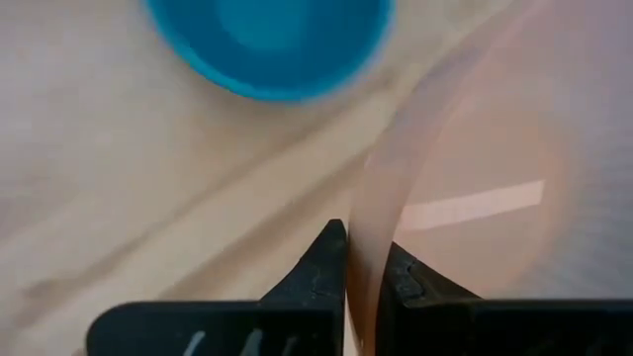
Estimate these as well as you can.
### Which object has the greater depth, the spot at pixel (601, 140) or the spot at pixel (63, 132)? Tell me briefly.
The more distant is the spot at pixel (63, 132).

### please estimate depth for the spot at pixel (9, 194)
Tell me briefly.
20.9 centimetres, roughly.

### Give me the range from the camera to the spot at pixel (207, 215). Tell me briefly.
25.1 centimetres, roughly.

